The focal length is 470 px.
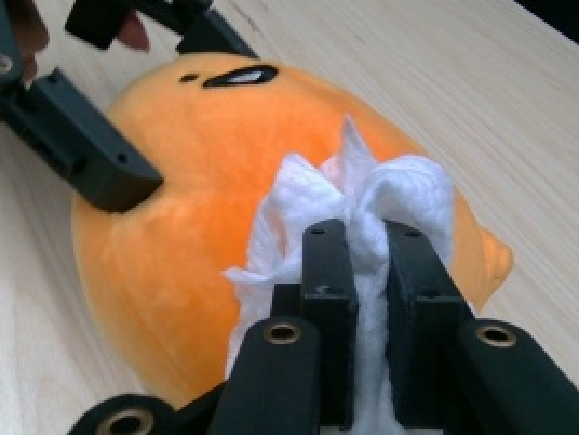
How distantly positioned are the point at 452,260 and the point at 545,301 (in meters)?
0.147

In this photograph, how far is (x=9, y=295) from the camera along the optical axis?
0.185 metres

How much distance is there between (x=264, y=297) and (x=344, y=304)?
0.093 feet

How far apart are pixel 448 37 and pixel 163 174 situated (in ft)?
1.229

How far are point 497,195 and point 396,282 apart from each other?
23.0 centimetres

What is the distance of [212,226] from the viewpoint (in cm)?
10.9

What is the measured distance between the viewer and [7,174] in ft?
0.732

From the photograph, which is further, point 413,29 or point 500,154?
point 413,29

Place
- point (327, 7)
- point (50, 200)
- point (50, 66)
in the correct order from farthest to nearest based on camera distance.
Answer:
point (327, 7) → point (50, 66) → point (50, 200)

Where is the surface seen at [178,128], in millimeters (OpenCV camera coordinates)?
(-31, -25, 135)

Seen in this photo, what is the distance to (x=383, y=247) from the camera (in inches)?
3.65

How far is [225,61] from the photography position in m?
0.171

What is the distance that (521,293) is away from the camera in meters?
0.234

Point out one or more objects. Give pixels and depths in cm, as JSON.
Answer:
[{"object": "plush toy", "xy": [204, 146], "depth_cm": 12.5}, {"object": "wipe", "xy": [320, 204], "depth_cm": 10.3}]

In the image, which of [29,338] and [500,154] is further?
[500,154]

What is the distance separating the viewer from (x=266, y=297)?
96 millimetres

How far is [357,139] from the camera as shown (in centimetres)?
12.0

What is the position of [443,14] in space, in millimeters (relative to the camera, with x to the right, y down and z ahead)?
(152, -199, 453)
